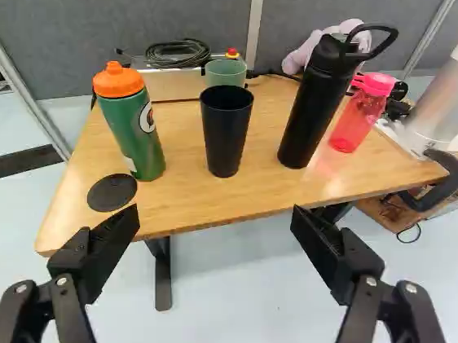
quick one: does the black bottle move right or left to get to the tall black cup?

Left.

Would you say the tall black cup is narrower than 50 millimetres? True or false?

False.

